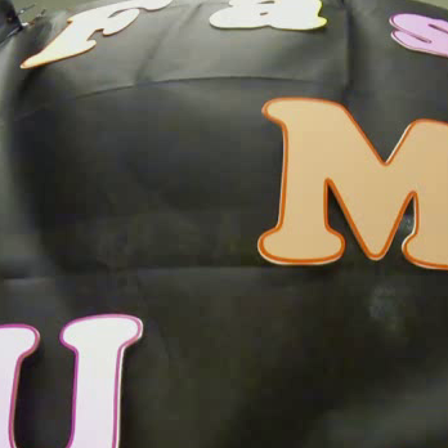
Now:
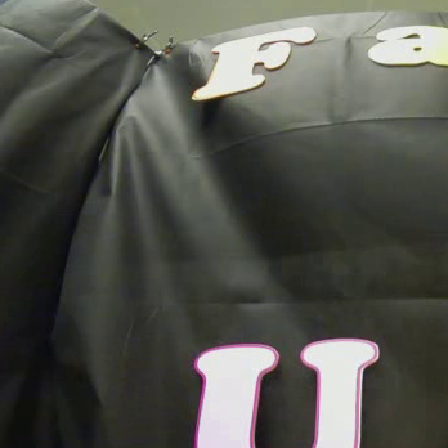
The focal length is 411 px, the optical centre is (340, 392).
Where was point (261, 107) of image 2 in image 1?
[77, 71]
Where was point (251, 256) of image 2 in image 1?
[24, 228]
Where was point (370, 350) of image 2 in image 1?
[132, 327]
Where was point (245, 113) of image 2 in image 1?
[59, 78]
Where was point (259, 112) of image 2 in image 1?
[72, 76]
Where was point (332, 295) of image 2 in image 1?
[97, 266]
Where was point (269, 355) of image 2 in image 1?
[30, 337]
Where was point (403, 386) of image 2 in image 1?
[172, 368]
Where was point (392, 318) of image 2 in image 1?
[159, 291]
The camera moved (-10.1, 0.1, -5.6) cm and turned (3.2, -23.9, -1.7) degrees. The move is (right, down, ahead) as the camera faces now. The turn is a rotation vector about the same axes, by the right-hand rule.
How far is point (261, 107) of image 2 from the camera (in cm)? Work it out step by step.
In image 1: (77, 71)
Lens distortion: too large to triangulate
Estimated depth ≈ 68.6 cm
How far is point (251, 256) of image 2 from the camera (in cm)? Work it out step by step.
In image 1: (24, 228)
Lens distortion: too large to triangulate
Estimated depth ≈ 68.8 cm
